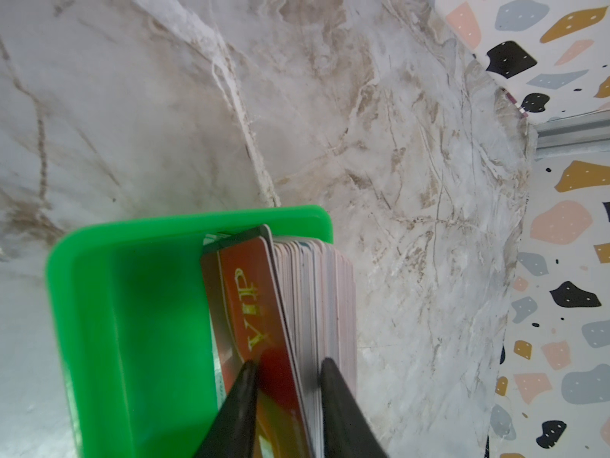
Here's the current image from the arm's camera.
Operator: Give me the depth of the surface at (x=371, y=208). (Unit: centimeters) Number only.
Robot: 18.8
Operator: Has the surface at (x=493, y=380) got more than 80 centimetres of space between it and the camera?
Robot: no
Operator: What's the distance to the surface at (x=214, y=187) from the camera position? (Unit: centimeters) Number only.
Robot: 12.3
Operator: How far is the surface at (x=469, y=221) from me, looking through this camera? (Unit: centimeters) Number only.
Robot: 27.1
